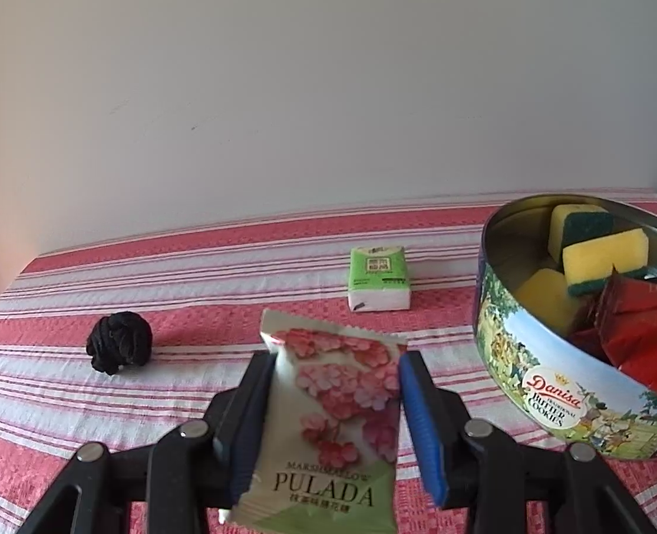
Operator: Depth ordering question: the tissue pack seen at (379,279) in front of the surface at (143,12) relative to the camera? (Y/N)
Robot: Y
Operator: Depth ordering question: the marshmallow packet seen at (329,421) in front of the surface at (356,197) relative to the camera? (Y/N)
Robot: Y
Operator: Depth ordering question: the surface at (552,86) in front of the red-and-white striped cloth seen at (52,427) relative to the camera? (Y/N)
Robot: N
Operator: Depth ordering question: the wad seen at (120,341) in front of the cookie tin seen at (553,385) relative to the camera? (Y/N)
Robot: N
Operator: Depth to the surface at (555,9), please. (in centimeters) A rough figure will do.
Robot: 33cm
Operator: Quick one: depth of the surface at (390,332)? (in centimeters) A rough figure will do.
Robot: 26cm
